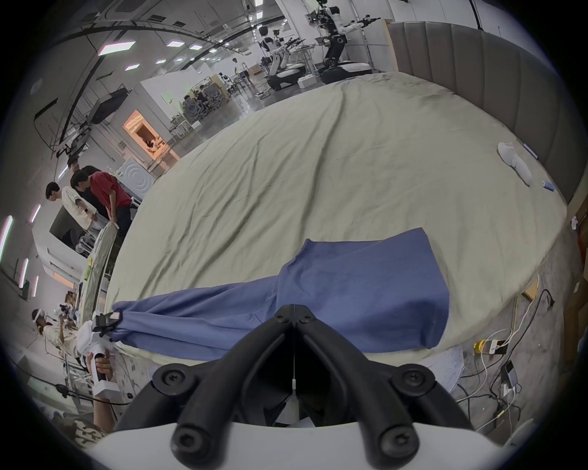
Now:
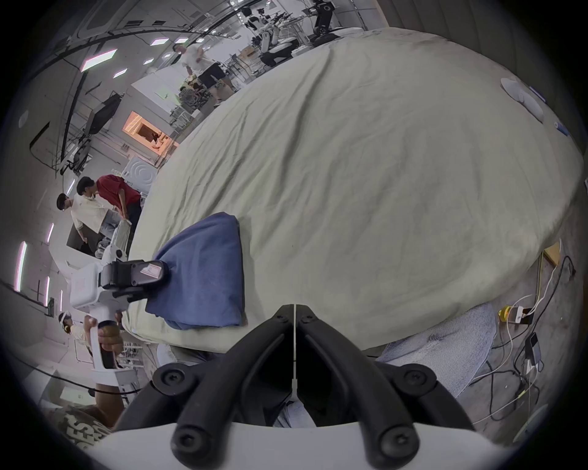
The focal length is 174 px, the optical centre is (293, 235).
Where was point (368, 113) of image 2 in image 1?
[379, 181]
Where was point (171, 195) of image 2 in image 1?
[172, 217]
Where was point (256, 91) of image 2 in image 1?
[267, 123]
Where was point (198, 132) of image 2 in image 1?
[203, 153]
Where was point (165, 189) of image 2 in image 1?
[164, 206]
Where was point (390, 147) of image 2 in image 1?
[395, 222]
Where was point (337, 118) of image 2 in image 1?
[352, 182]
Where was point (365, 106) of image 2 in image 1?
[376, 173]
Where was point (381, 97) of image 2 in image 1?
[391, 164]
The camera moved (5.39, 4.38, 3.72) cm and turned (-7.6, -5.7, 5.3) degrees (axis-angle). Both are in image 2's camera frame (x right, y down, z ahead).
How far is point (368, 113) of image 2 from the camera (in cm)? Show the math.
In image 1: (379, 181)
Lens distortion: too large to triangulate
Depth ≈ 21.4 cm
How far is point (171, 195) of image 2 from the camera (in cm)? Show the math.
In image 1: (172, 217)
Lens distortion: too large to triangulate
Depth ≈ 52.0 cm
